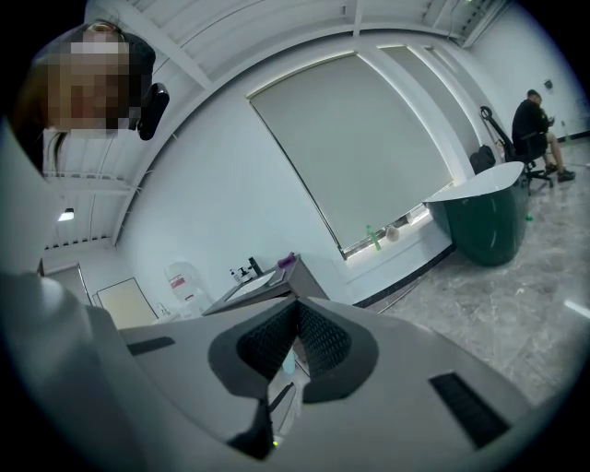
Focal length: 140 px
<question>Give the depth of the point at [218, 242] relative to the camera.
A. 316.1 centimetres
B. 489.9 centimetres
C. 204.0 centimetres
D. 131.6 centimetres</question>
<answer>D.</answer>
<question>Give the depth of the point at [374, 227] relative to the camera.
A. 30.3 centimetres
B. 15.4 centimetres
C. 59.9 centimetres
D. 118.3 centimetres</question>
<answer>D.</answer>
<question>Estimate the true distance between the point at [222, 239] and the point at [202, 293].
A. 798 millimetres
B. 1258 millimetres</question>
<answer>A.</answer>
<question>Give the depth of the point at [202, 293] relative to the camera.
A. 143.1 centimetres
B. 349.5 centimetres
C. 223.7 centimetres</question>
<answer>A.</answer>
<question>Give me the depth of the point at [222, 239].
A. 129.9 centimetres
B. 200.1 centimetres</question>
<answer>A.</answer>
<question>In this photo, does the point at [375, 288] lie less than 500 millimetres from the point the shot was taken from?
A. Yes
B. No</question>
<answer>B.</answer>
